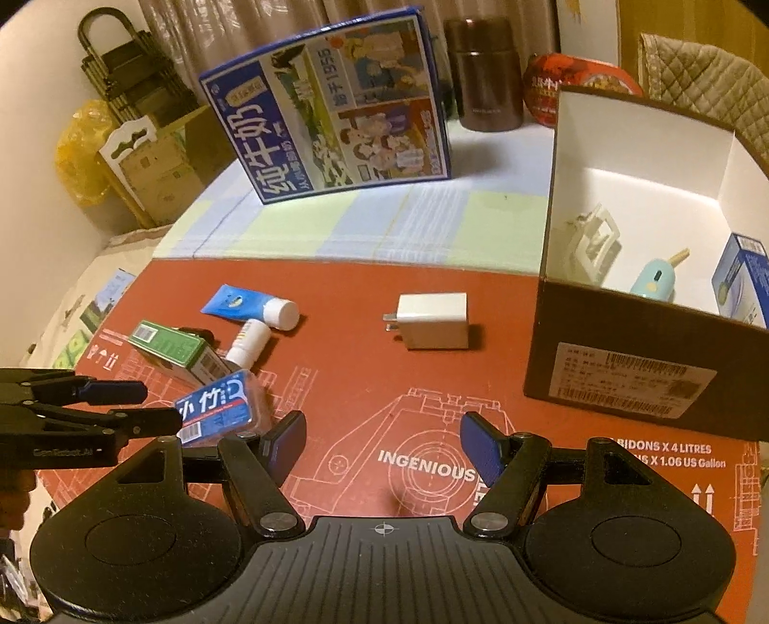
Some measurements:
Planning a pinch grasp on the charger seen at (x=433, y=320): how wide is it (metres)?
~0.054 m
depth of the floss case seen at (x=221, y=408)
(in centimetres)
~25.5 cm
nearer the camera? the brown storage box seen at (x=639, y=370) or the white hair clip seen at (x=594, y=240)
the brown storage box
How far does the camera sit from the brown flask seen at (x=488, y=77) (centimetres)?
~41.8 cm
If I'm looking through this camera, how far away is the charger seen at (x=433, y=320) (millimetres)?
~254 mm
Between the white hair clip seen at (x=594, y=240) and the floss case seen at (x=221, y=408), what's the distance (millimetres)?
~339 mm
